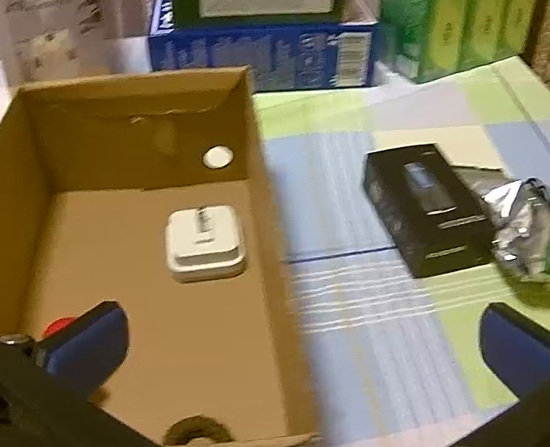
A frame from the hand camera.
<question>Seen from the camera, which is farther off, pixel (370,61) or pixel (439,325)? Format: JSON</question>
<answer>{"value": "pixel (370,61)"}</answer>
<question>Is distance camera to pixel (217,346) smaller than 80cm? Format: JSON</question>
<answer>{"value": true}</answer>
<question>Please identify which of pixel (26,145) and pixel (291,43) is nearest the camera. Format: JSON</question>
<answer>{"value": "pixel (26,145)"}</answer>
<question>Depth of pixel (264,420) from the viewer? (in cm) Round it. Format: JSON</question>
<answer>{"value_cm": 36}</answer>
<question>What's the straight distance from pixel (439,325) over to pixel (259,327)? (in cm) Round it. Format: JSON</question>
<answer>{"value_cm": 15}</answer>
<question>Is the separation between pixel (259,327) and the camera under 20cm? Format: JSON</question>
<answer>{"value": false}</answer>
